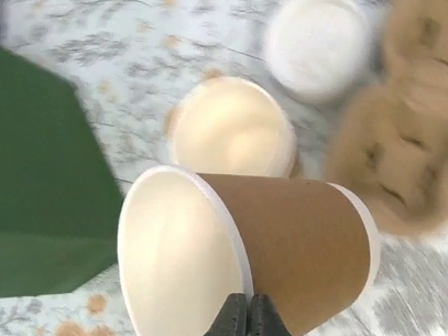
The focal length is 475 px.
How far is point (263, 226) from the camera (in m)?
0.16
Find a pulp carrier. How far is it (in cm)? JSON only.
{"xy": [429, 90], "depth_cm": 34.1}
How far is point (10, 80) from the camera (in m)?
0.42
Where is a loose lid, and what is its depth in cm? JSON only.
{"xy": [317, 46], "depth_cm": 40.9}
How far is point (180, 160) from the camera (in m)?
0.35
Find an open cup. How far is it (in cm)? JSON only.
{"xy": [288, 255], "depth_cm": 16.2}
